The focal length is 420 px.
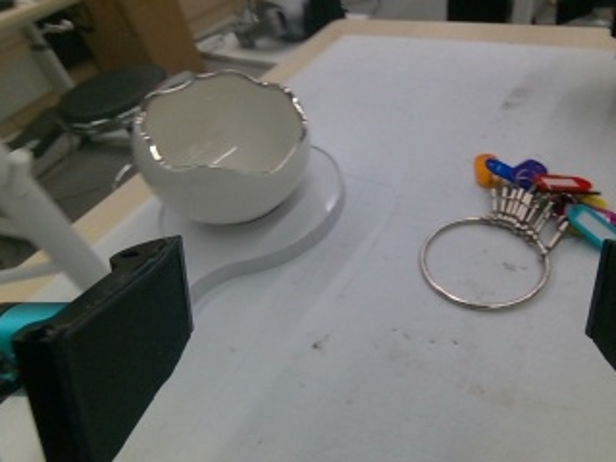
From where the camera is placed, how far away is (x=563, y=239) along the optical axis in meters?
0.290

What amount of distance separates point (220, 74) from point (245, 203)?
0.123 meters

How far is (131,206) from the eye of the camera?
45.1 cm

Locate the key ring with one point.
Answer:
(486,262)

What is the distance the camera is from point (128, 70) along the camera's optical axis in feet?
4.335

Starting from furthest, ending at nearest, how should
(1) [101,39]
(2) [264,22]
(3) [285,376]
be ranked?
(2) [264,22] → (1) [101,39] → (3) [285,376]

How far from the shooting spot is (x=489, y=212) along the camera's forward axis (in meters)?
0.327

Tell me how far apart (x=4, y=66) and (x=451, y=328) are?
1.983 m

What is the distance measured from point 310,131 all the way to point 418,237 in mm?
216

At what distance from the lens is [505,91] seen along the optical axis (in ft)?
1.548

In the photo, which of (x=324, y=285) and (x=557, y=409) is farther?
(x=324, y=285)

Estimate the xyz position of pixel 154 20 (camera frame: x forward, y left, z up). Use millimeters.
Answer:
(2185, 774, 1076)

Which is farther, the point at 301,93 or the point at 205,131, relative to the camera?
the point at 301,93

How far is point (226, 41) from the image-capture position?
2673 mm

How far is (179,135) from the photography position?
34.9 cm

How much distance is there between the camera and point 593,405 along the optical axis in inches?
8.09

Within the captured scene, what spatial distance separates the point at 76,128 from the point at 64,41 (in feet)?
4.515

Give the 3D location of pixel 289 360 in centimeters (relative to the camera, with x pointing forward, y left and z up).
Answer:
(26.5, 1.1, -8.2)
